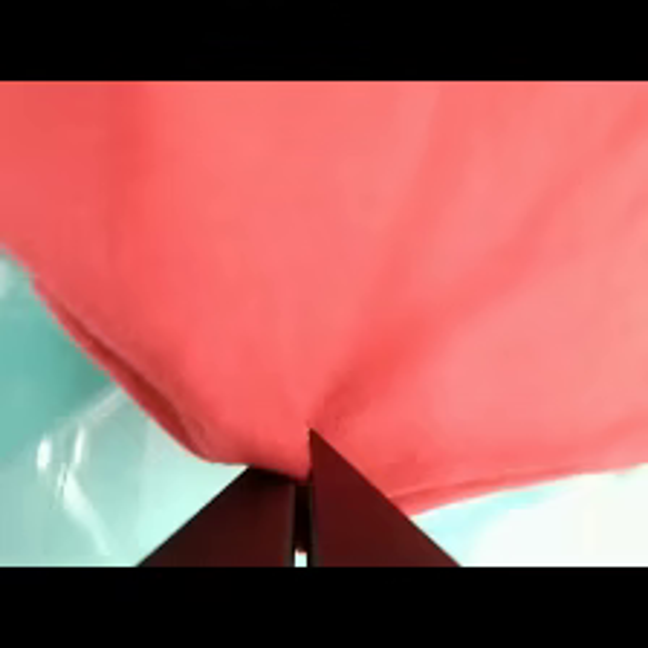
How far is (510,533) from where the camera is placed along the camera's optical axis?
0.993 feet

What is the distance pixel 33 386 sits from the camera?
0.18m

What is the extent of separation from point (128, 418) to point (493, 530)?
0.17m

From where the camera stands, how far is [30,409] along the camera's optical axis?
180 mm

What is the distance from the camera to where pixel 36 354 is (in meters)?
0.18

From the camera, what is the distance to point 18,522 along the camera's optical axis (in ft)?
0.61

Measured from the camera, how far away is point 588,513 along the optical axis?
0.33 metres

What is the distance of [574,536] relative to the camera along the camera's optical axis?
32.8 centimetres

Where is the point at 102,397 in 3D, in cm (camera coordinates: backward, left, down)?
(-19.0, 5.4, 1.7)

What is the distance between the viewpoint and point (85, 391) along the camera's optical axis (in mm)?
187

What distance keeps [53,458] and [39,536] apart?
23mm

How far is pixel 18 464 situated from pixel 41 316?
0.131 ft

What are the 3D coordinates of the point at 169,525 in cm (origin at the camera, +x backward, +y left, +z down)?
(-21.1, 4.0, 5.8)

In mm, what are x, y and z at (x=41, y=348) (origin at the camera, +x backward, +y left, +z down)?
(-178, 66, 3)

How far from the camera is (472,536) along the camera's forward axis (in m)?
0.29
